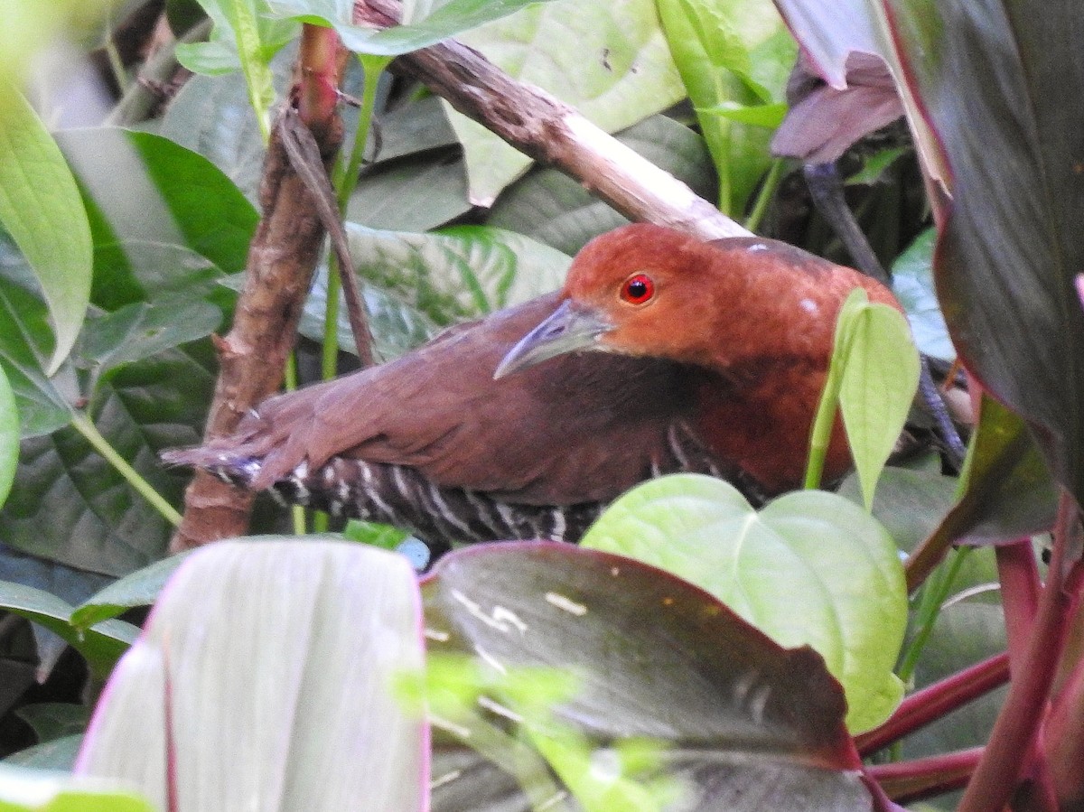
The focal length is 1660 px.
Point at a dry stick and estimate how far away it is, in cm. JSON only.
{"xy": [266, 295], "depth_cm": 50.2}
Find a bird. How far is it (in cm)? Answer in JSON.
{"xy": [570, 396], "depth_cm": 53.8}
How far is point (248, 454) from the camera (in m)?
0.524
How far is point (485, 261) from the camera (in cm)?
57.9
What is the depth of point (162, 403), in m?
0.579
